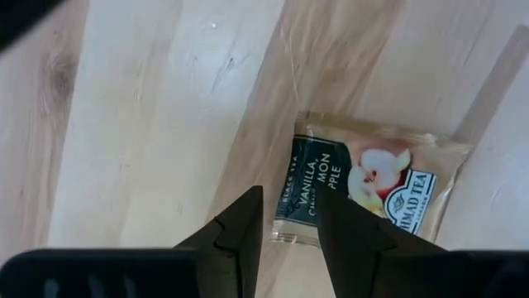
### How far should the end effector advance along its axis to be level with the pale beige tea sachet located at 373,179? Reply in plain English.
1.5 cm along the approach axis.

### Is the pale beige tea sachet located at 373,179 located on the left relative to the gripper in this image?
No

